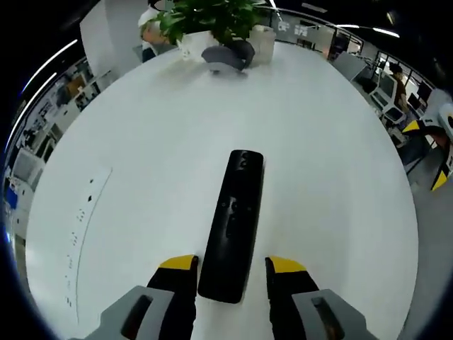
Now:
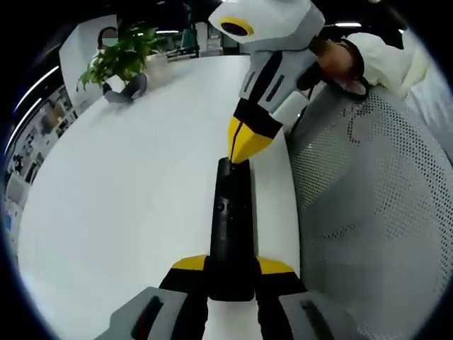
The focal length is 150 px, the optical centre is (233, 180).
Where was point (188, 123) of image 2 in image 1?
[358, 138]
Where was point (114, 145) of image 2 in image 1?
[283, 134]
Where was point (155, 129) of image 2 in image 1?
[332, 131]
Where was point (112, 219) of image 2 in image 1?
[355, 245]
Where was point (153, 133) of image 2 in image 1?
[335, 137]
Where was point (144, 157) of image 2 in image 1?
[350, 170]
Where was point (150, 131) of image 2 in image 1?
[328, 132]
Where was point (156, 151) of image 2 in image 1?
[356, 165]
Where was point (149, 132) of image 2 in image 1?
[329, 134]
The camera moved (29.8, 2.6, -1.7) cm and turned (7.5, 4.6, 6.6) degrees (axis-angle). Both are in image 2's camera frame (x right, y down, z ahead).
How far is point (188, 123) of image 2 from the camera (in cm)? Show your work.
Match in image 1: (358, 138)
Lens distortion: too large to triangulate
Estimated depth ≈ 25.4 cm
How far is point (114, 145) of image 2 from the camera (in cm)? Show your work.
Match in image 1: (283, 134)
Lens distortion: too large to triangulate
Estimated depth ≈ 23.2 cm
